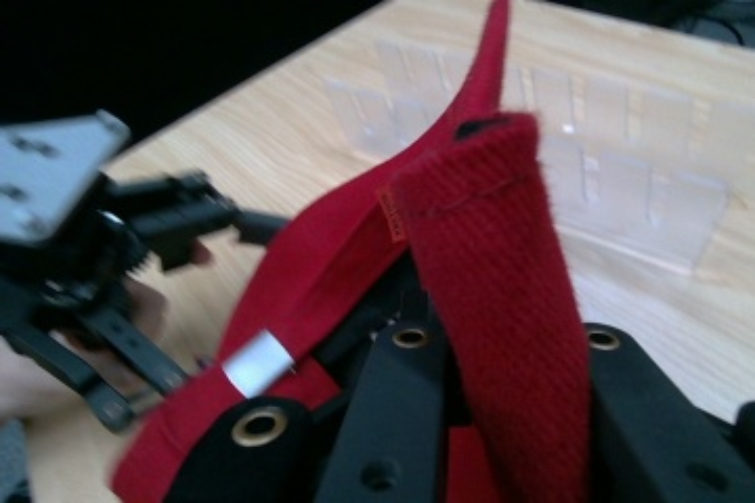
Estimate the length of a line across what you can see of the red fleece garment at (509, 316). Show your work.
Real size ≈ 1.8 cm
Edges: (447, 331), (574, 301)
Size in pixels = sqrt((574 - 447)^2 + (331 - 301)^2) = 130 px
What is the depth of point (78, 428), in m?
0.285
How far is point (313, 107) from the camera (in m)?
0.457
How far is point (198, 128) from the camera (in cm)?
47.8
